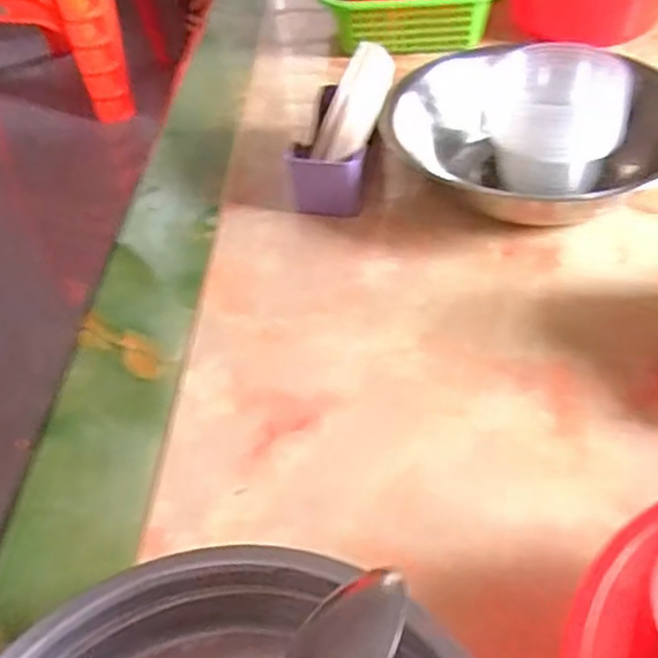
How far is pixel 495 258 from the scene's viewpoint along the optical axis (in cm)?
65.9

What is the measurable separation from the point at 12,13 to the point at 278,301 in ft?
5.051

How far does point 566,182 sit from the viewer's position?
701mm

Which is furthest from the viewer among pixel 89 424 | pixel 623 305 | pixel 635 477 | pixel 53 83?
pixel 53 83

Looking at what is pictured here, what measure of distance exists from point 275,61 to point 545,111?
0.415 m

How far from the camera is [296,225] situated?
0.721 m

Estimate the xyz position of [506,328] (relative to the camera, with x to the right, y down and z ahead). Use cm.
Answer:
(13.6, 0.0, 59.5)

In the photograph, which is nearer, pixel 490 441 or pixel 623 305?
pixel 490 441

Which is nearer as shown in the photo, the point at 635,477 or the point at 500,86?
the point at 635,477

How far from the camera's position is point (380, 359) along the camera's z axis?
58.6cm

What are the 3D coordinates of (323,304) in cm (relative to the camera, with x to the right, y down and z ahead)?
(-0.4, -2.0, 63.5)

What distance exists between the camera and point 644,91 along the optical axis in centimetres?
69.3

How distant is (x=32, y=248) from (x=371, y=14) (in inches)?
65.94

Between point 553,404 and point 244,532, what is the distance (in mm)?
227

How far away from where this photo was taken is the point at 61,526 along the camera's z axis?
0.499 meters

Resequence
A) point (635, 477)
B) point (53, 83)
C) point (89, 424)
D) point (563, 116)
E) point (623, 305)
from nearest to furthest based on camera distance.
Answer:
point (635, 477), point (89, 424), point (623, 305), point (563, 116), point (53, 83)

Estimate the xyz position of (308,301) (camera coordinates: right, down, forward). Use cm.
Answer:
(-1.7, -2.2, 63.8)

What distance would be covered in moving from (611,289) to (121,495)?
0.406 m

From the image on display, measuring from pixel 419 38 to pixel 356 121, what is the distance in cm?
31.8

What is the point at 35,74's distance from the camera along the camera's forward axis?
6.905ft

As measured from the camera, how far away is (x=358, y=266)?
670 millimetres

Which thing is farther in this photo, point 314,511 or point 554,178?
point 554,178

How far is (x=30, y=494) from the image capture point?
0.518 metres
